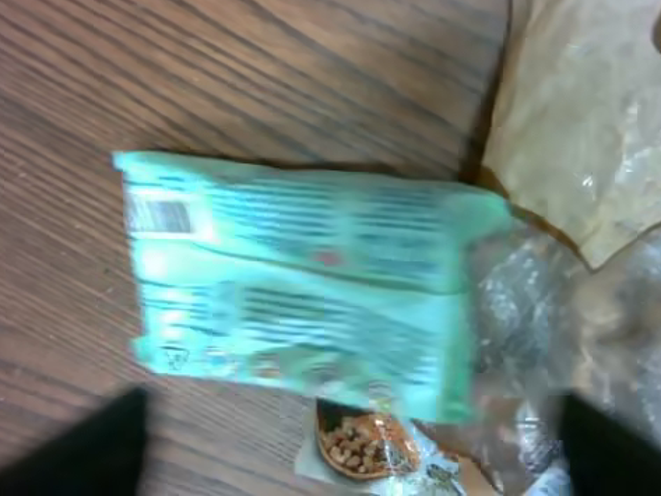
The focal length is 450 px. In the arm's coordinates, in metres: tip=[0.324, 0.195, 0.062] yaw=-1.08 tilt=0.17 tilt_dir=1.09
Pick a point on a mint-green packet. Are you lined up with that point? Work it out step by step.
Mint-green packet: at (302, 264)
Spot straight below the gripper: (378, 323)
Gap right in the image ≈ -0.022 m
Gap up in the image ≈ 0.016 m
Image right, in the arm's axes = (cos(yaw), sin(yaw)) = (cos(-1.08), sin(-1.08)) = (0.471, -0.882)
Image up, in the arm's axes = (-sin(yaw), cos(yaw)) = (0.882, 0.471)
Move = gap right × image right + gap up × image up = -0.022 × (0.471, -0.882) + 0.016 × (0.882, 0.471) = (0.004, 0.027) m
Goal = tip + move = (0.324, 0.195) + (0.004, 0.027) = (0.328, 0.222) m
Length of the move = √(0.004² + 0.027²) = 0.027 m
Lined up (within 0.02 m)? 0.027 ≥ 0.02, so no
